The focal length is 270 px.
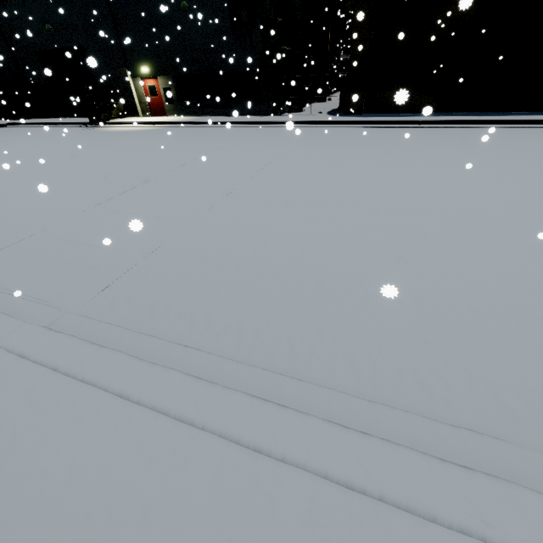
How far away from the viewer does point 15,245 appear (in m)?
5.29

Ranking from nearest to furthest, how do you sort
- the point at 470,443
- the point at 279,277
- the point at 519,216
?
the point at 470,443 → the point at 279,277 → the point at 519,216

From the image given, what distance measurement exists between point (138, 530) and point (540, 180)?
31.8ft

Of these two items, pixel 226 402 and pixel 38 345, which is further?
pixel 38 345

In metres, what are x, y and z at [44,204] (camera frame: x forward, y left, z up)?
(7.09, 5.93, 1.76)

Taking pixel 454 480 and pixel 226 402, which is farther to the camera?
pixel 226 402

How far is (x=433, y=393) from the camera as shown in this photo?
248 cm

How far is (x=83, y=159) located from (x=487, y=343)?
14.1 m

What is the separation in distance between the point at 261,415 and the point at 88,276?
371 cm

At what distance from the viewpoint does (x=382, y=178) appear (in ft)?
24.1

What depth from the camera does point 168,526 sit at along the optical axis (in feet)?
5.39

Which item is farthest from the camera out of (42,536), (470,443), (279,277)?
(279,277)

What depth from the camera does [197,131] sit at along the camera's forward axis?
15.5m

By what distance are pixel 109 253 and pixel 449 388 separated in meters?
5.28

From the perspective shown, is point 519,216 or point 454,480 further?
point 519,216

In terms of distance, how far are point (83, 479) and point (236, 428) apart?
1.07 metres

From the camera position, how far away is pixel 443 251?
4.35 m

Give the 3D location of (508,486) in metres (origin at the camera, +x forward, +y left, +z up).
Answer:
(1.69, -1.48, -1.34)

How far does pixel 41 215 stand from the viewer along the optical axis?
649 cm

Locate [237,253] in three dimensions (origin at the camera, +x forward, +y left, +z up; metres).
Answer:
(4.62, 0.58, 0.31)

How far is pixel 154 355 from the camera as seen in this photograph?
290cm

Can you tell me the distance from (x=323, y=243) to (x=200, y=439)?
3.55 meters

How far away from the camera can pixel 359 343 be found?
2.98m
